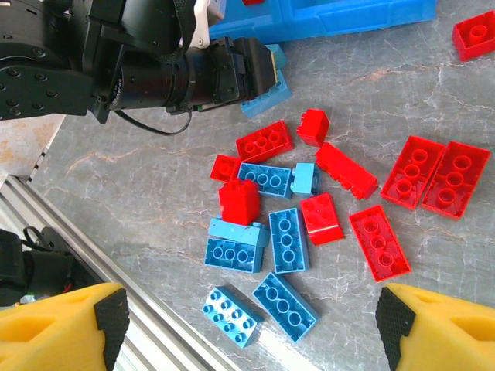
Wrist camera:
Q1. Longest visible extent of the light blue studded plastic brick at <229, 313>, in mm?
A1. roughly 65 millimetres

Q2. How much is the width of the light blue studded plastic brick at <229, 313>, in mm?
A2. roughly 36 millimetres

